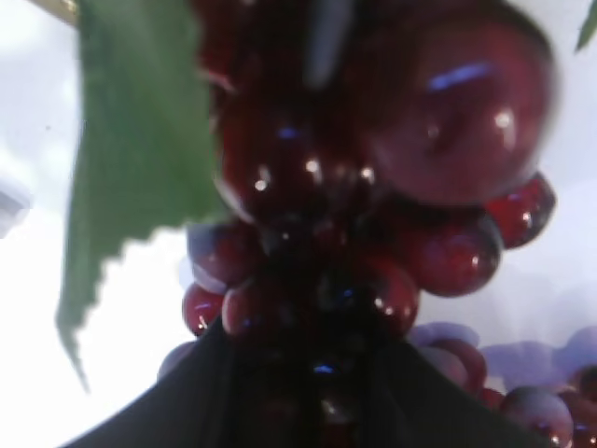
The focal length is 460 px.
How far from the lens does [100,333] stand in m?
0.16

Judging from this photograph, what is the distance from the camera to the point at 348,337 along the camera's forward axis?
88mm

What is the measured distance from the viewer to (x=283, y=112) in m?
0.08

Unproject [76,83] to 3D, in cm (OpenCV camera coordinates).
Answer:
(-5.6, -3.1, 11.6)

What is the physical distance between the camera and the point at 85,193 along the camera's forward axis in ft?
0.42

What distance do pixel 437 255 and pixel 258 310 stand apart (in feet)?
0.12

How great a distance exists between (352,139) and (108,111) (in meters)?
0.07

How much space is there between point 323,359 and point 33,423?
0.16 m

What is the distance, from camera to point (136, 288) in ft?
0.49

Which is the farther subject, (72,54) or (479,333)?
(479,333)

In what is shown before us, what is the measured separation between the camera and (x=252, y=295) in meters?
0.09

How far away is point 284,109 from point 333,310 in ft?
0.12

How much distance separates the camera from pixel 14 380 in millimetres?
173

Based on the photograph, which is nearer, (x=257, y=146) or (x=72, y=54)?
(x=257, y=146)

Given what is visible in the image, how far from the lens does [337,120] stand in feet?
0.26

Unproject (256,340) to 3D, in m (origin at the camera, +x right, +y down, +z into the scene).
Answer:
(-0.008, 0.025, 0.085)

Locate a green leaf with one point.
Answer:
(135, 159)

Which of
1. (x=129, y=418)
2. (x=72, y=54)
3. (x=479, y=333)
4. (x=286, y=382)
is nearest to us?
(x=129, y=418)
